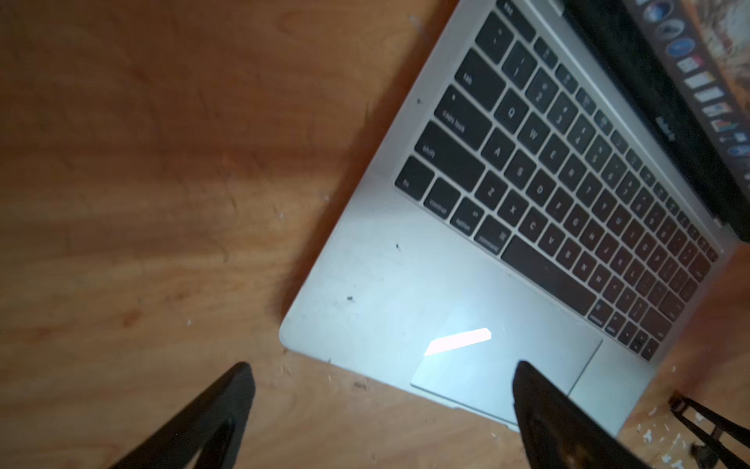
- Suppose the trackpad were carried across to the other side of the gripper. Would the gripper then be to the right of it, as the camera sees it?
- yes
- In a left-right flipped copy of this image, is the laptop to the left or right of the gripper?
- left
